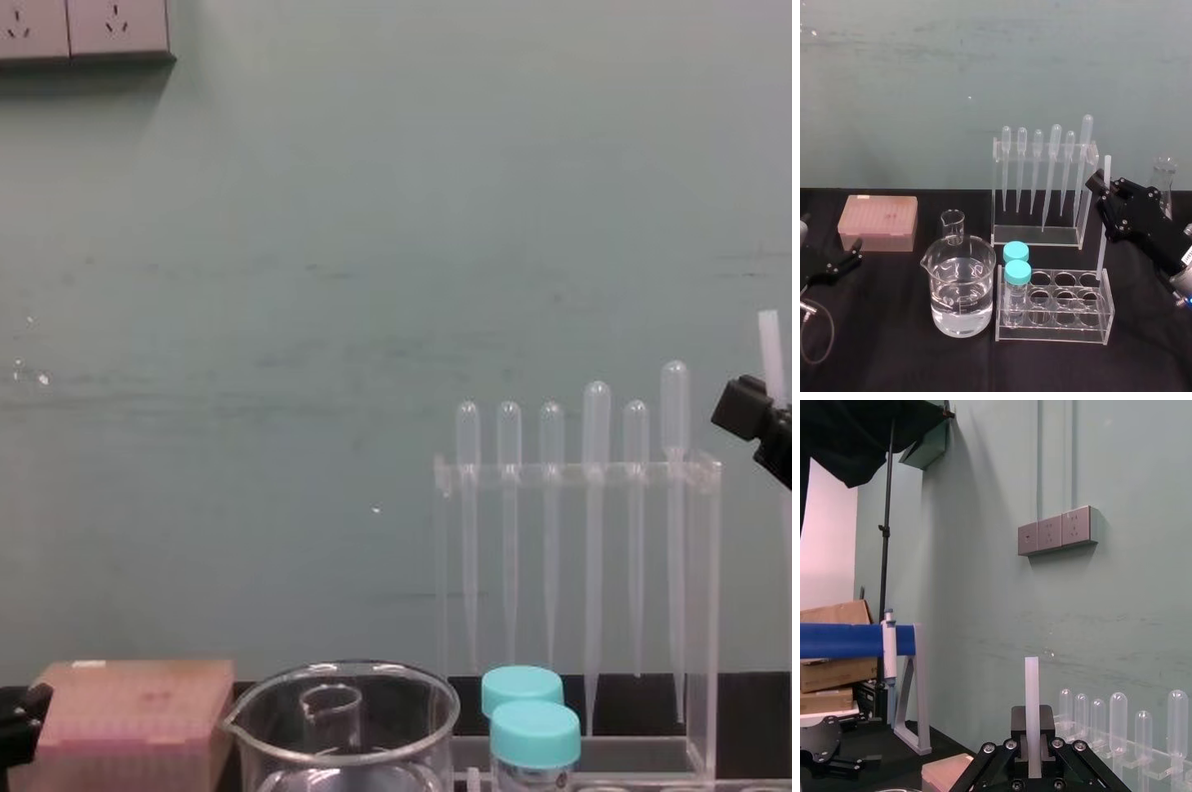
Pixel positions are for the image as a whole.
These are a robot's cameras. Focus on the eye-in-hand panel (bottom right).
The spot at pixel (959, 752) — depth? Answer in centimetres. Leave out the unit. 67.8
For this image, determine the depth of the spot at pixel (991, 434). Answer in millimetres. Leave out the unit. 1180
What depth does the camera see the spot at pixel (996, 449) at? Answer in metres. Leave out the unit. 1.147
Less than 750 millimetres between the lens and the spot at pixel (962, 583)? No.
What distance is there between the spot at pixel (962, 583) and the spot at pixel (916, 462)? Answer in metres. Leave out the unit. 0.716
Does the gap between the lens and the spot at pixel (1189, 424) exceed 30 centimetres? Yes.
